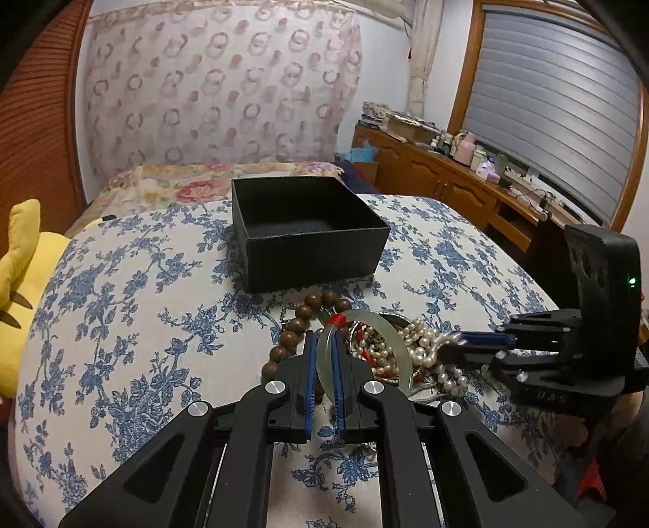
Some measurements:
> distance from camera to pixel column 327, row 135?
It's about 1968 mm away.
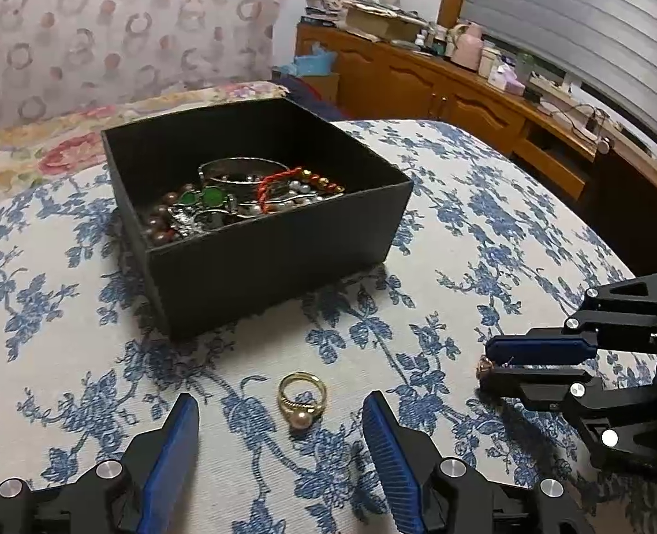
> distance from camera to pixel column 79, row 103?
It's about 1411 mm away.
